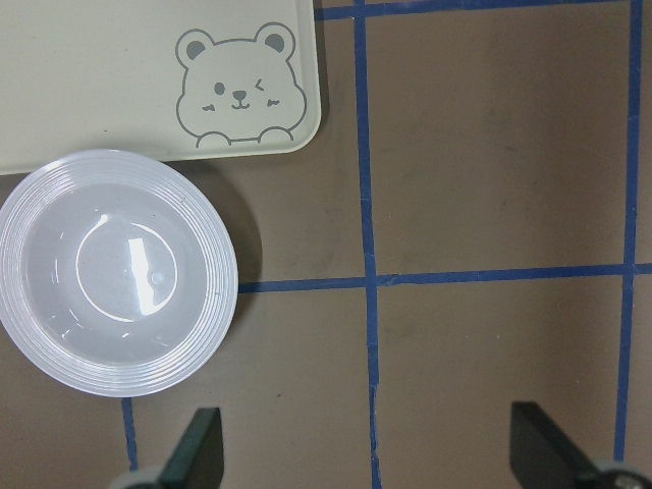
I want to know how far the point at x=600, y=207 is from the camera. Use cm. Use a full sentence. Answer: The depth at the point at x=600, y=207 is 42.4 cm.
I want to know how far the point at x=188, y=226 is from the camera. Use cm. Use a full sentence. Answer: The depth at the point at x=188, y=226 is 41.1 cm.
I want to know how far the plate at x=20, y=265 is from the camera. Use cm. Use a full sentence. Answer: The depth at the plate at x=20, y=265 is 42.0 cm.
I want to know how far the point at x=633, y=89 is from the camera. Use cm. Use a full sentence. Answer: The depth at the point at x=633, y=89 is 40.6 cm.
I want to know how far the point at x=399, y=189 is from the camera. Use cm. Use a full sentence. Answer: The depth at the point at x=399, y=189 is 42.7 cm.
